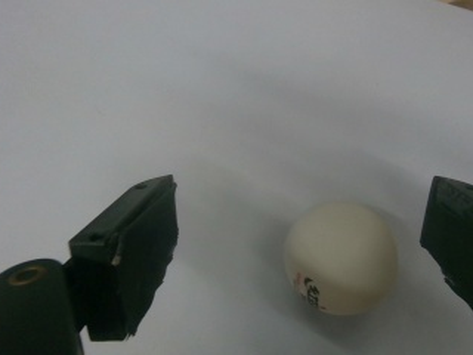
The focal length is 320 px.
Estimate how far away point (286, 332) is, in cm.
12.9
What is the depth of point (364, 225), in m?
0.104
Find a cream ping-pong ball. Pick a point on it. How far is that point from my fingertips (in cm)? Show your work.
Where the fingertips would meet: pixel (292, 195), depth ≈ 11.2 cm
Cream ping-pong ball: pixel (340, 247), depth ≈ 10.2 cm
Forward = object depth − fingertip depth = 10.2 − 11.2 = -1.0 cm
Right of the fingertips ≈ 1.4 cm
Down from the fingertips ≈ 1.6 cm
Total distance = √(forward² + right² + down²) = √((-1.0)² + 1.4² + 1.6²) = 2.3 cm
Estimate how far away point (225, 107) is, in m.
0.167
